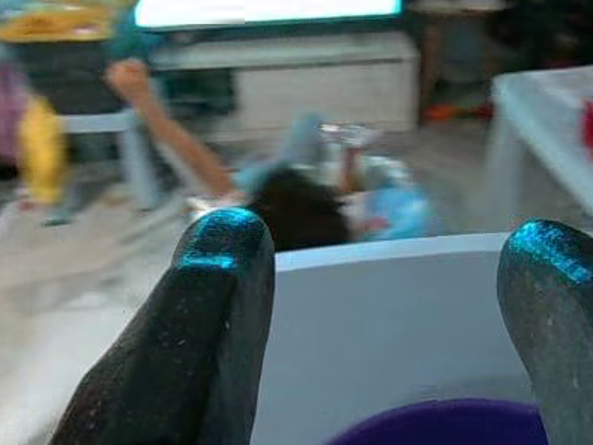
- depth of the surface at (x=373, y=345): 18.0 inches
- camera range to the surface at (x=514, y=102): 40.8 inches
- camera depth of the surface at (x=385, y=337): 17.9 inches
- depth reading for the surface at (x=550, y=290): 3.2 inches
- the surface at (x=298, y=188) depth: 37.1 inches
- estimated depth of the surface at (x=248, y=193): 40.7 inches
